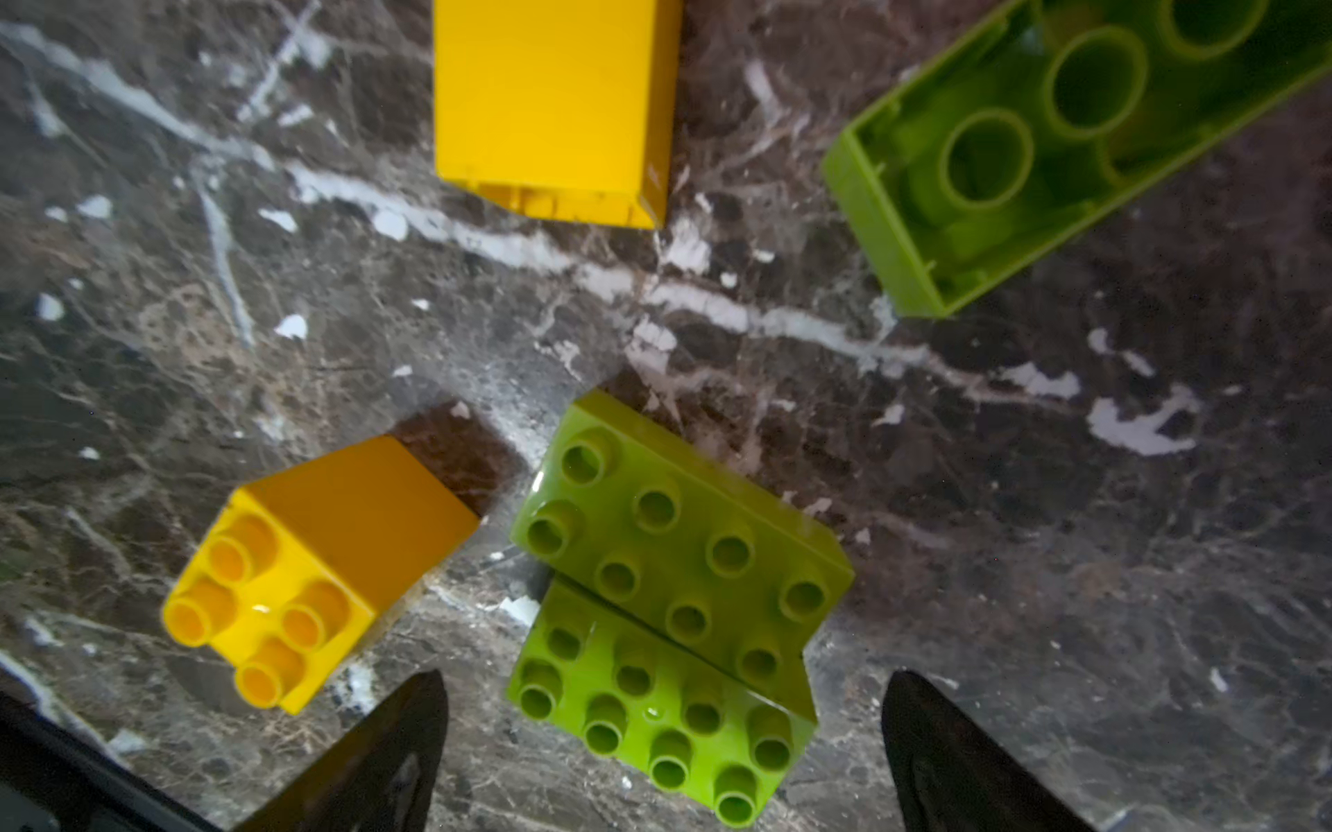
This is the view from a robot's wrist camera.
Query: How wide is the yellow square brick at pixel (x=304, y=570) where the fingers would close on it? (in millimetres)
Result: 32 mm
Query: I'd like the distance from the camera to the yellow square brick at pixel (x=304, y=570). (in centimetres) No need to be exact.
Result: 8 cm
